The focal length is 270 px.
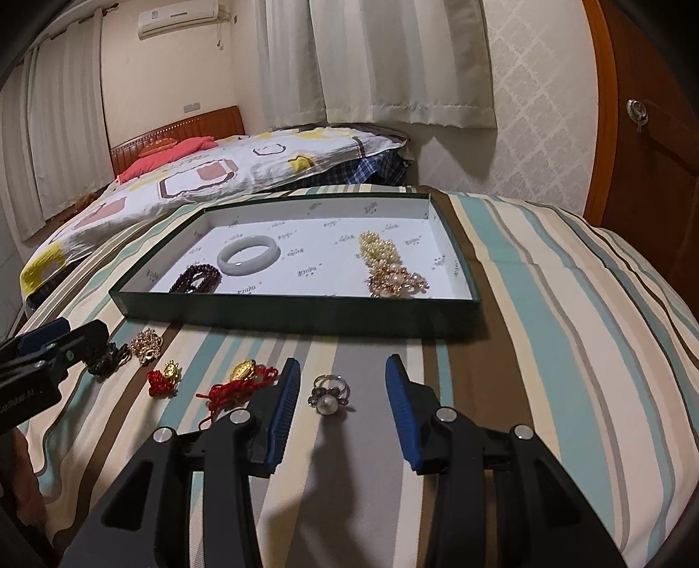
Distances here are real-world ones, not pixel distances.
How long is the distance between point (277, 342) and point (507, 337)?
0.16 m

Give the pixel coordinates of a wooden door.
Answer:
[655, 153]

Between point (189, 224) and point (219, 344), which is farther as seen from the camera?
point (189, 224)

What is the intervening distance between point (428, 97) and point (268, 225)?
2.606 feet

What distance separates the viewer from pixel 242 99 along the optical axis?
1.98 metres

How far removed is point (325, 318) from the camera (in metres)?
0.17

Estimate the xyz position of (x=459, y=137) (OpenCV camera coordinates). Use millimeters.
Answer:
(408, -561, 739)

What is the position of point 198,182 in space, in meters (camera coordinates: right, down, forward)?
(-0.426, -0.347, 0.659)

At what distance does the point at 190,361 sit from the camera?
0.562ft

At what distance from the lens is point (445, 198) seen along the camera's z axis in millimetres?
366

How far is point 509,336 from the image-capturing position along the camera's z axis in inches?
6.47

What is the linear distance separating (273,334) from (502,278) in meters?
0.21

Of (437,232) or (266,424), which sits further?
(437,232)

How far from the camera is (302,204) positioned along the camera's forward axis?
1.099 ft

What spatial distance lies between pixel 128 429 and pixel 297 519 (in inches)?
5.07

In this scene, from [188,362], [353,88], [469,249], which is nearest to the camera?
[188,362]

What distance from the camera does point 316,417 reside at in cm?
13.6

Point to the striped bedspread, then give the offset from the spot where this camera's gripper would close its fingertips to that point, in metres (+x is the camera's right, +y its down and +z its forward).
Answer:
[545,306], offset (0.177, -0.031, 0.055)

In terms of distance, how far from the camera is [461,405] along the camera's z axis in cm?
13.1

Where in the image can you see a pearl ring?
(330,391)
